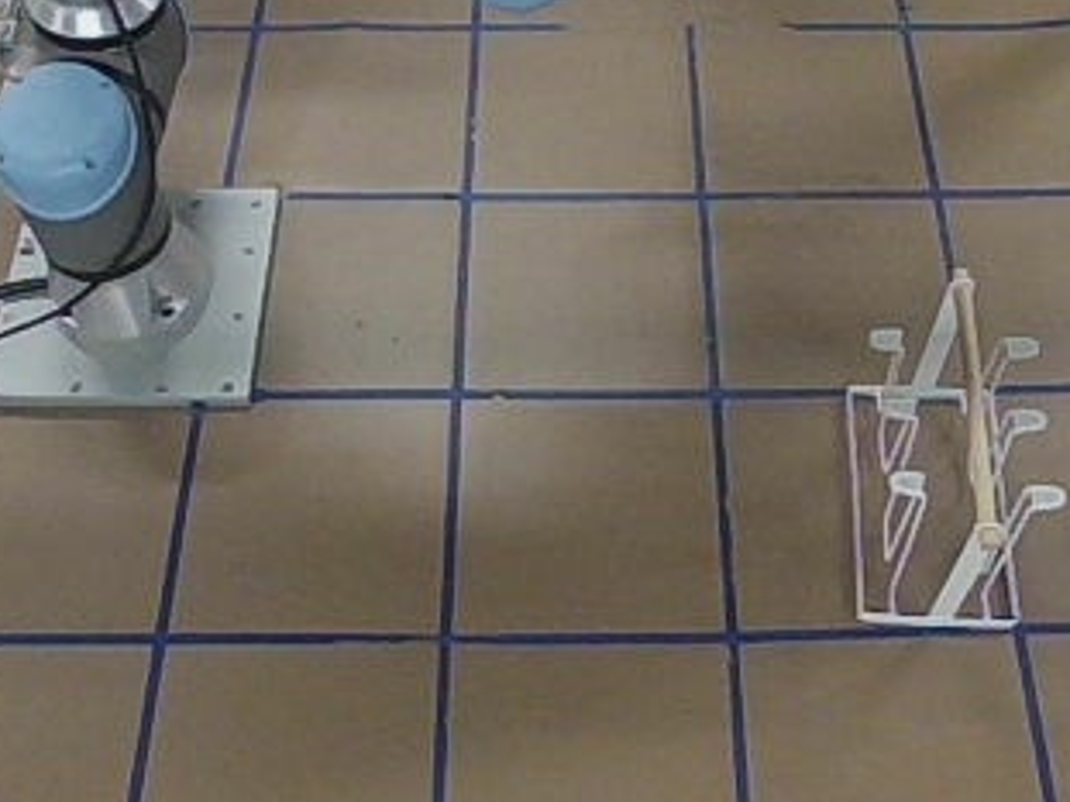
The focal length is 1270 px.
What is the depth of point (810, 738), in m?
1.016
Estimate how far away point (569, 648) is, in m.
1.056
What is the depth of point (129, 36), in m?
1.076
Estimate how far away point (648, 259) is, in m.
1.256
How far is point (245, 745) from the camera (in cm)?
101.8
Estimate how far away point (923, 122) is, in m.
1.344
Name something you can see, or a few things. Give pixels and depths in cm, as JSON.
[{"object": "white dish rack", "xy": [944, 521], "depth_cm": 110.7}]
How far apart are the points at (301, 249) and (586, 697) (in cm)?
54.3
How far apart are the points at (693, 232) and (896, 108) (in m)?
0.279
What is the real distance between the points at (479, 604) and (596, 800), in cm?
19.2
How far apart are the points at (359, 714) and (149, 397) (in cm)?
37.4
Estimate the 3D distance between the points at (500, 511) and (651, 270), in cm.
30.1
